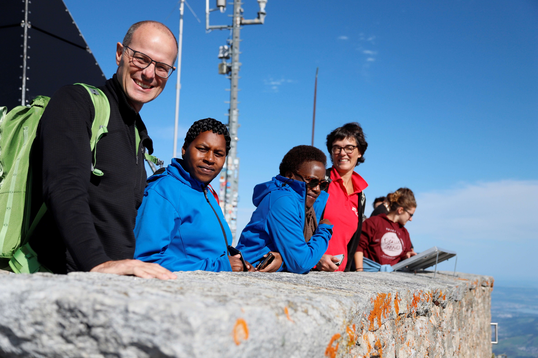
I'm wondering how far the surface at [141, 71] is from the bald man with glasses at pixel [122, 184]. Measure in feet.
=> 1.1 feet
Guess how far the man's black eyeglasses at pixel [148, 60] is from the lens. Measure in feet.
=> 5.0 feet
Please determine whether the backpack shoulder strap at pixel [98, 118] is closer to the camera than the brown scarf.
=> yep
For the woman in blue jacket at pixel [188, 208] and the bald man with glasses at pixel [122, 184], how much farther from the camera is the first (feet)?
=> 0.8 feet
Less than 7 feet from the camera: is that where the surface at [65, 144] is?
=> yep
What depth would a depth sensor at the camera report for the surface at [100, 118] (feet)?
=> 4.7 feet
